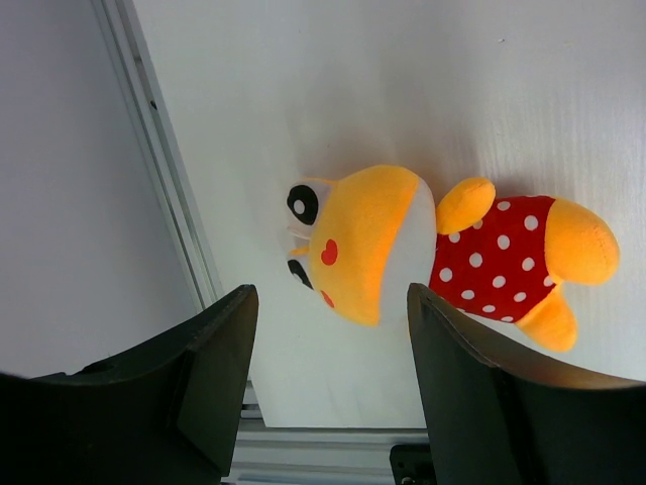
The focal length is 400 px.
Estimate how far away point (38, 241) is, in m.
0.29
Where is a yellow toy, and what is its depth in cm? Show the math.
Location: (497, 257)
Opposite edges: (296, 234), (610, 276)
Apparent size = √((610 - 296)² + (276 - 234)²) = 317 px
Real size ≈ 19.2 cm
Depth = focal length × real size / apparent size = 400 × 19.2 / 317 = 24.2 cm
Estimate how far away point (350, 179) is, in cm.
24.8
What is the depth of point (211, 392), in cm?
9.5
